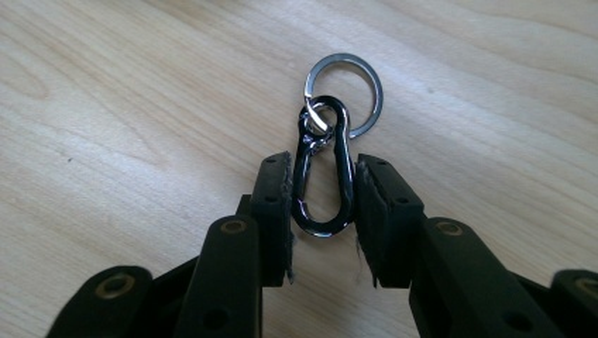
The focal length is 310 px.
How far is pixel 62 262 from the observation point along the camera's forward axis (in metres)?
0.114

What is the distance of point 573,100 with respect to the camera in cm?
11.6

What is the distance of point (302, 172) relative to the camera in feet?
0.309

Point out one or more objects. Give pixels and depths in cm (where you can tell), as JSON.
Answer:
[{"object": "silver key ring", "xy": [346, 96]}, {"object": "black carabiner", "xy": [323, 175], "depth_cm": 10.1}, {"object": "wooden table", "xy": [106, 106], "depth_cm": 11.2}]

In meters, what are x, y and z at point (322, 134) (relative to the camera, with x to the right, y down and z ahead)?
(0.007, -0.010, 0.093)

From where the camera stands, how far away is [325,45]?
0.371ft

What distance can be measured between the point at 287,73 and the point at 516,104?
88mm

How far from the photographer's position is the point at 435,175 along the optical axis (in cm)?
11.6

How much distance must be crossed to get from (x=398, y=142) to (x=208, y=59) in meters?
0.077

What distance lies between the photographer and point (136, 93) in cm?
11.2

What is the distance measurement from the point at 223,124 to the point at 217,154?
0.44 inches

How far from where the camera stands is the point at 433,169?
0.381 feet

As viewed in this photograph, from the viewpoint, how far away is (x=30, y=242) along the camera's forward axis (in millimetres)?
113

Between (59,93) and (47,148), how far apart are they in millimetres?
21

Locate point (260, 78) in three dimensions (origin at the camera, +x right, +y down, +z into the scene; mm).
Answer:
(-14, -33, 113)
